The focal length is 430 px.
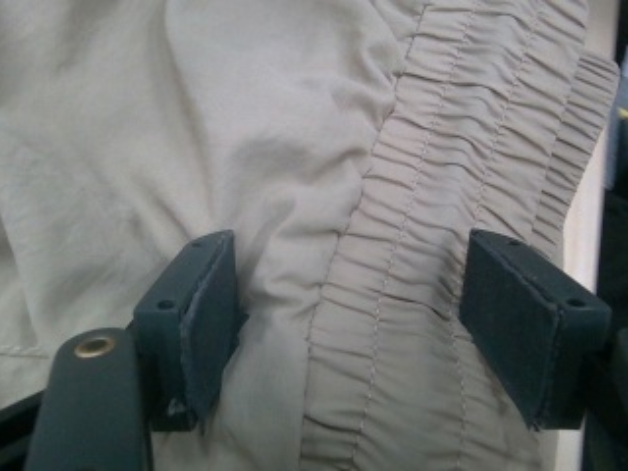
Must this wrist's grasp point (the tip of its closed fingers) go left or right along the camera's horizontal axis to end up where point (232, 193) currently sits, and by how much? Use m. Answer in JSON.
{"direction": "left", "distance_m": 0.031}

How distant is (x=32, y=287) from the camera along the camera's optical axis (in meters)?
0.10

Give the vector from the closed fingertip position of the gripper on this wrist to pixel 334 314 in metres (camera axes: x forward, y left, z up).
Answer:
(-0.011, 0.004, -0.012)

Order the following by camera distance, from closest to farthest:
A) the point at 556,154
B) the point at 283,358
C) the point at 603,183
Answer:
the point at 283,358 < the point at 556,154 < the point at 603,183

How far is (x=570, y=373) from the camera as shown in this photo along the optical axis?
0.07 m

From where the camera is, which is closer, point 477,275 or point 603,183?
point 477,275

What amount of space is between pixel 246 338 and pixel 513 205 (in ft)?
0.29

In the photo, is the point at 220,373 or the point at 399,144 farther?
the point at 399,144

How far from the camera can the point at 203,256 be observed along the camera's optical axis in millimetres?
87

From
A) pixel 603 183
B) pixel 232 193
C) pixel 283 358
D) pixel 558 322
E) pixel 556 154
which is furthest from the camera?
pixel 603 183

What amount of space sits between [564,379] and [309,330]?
0.05m

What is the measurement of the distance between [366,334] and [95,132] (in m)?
0.10

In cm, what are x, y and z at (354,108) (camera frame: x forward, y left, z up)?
(13.5, -1.3, 4.0)

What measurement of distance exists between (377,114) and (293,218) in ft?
0.17

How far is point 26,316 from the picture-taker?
0.328 ft

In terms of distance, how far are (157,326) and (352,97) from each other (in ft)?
0.32

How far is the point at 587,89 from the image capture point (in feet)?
0.52

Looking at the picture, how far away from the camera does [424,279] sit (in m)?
0.11

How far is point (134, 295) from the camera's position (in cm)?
10.2

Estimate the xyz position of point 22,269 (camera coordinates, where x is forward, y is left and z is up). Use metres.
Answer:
(0.097, 0.067, -0.008)

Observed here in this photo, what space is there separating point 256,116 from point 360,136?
32 millimetres

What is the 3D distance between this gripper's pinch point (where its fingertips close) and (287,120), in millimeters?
46

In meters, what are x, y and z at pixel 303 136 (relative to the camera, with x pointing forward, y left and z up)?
(0.123, 0.003, 0.028)

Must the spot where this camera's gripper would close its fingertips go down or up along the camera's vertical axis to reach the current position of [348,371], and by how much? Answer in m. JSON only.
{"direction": "down", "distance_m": 0.023}

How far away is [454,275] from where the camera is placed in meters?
0.12

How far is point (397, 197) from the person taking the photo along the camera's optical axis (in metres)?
0.12
